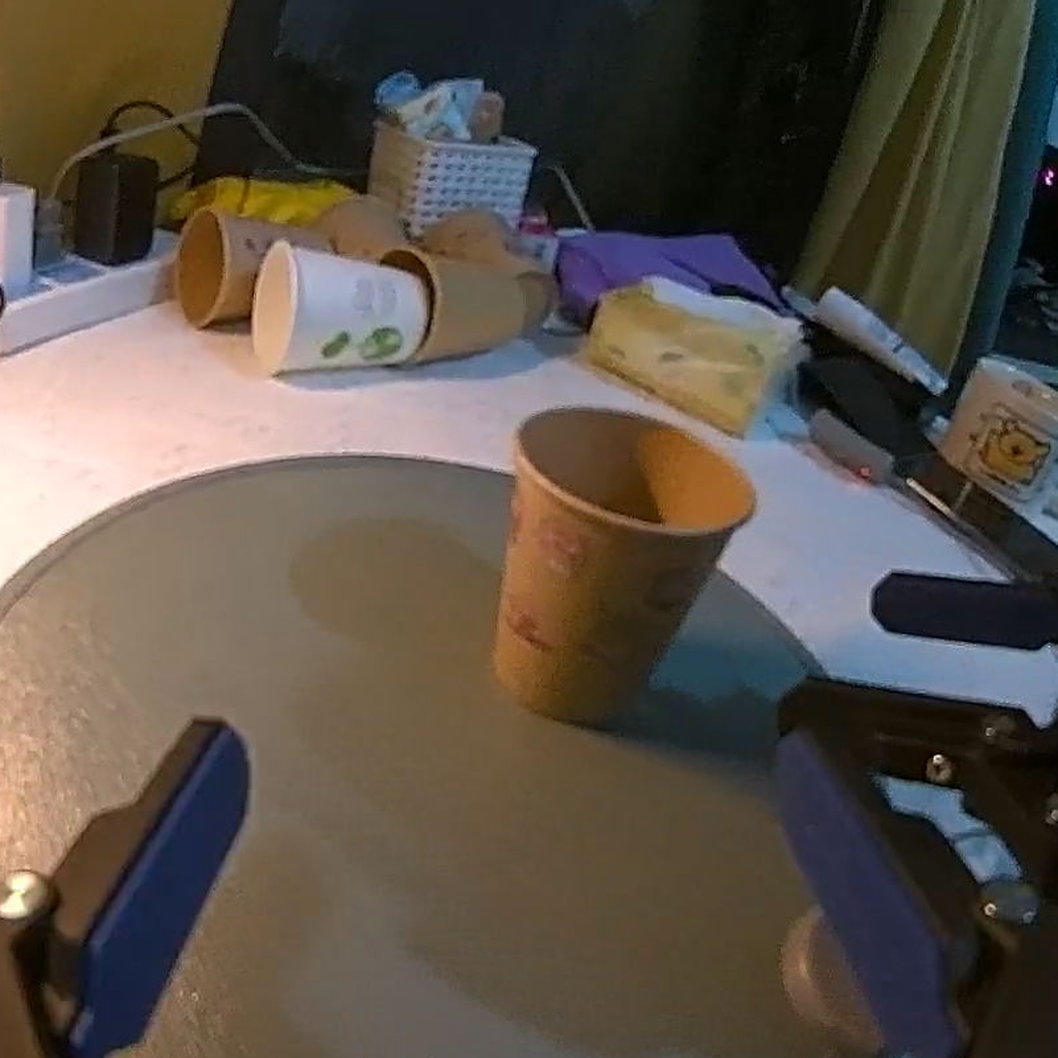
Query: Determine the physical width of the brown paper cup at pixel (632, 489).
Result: roughly 5.9 cm
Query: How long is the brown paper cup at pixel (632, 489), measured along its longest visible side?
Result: I'd put the brown paper cup at pixel (632, 489) at 10.2 cm.
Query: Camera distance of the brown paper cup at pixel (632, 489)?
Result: Close to 27.0 cm.
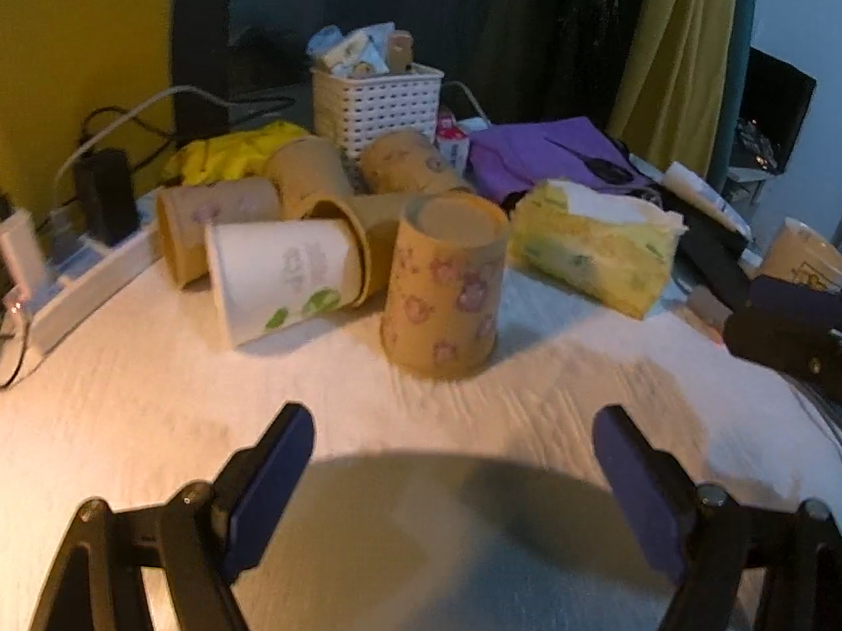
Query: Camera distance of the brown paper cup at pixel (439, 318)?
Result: Close to 19.9 cm.
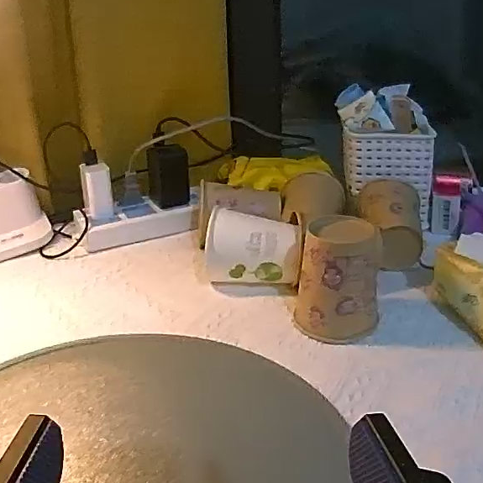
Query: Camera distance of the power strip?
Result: Close to 57.8 cm.
